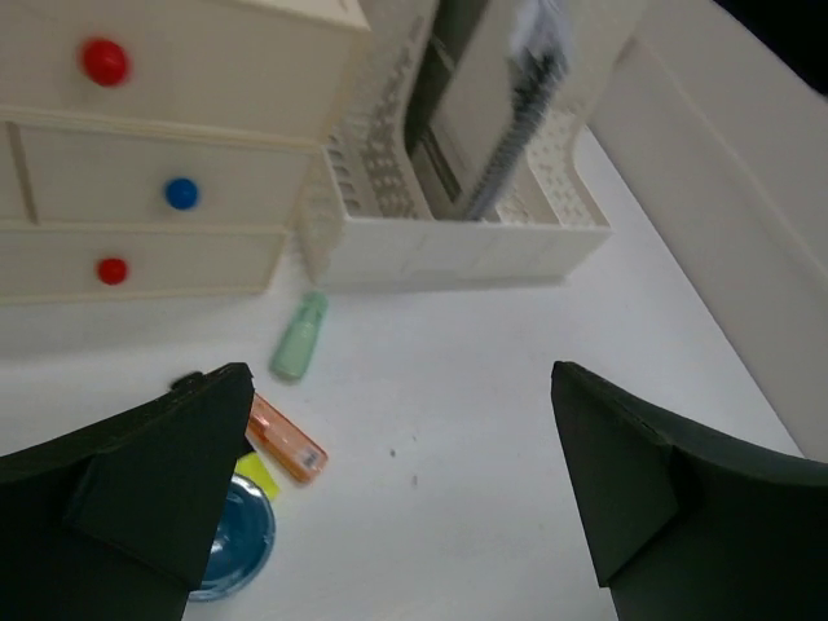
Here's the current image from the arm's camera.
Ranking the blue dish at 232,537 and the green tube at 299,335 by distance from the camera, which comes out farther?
the green tube
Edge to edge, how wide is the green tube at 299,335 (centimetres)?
2.7 cm
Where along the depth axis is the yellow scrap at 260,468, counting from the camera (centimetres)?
34.0 cm
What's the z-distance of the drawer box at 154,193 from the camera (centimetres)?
29.6 cm
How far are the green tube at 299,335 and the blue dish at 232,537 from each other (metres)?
0.180 m
